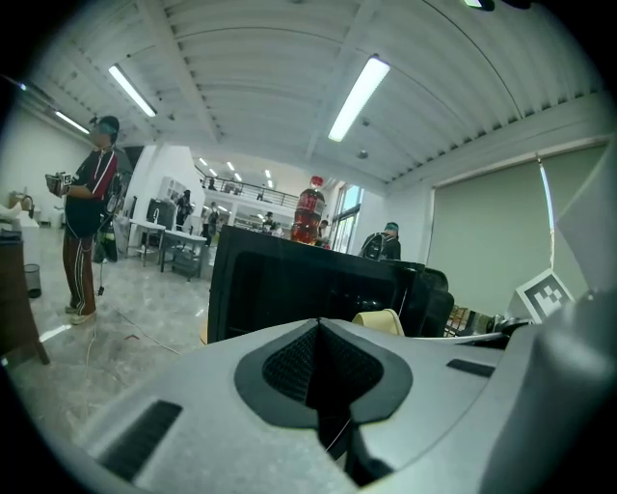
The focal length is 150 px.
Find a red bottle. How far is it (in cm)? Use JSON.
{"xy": [311, 201], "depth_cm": 29.7}
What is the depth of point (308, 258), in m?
0.241
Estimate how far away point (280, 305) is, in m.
0.244
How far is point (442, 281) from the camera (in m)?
0.790
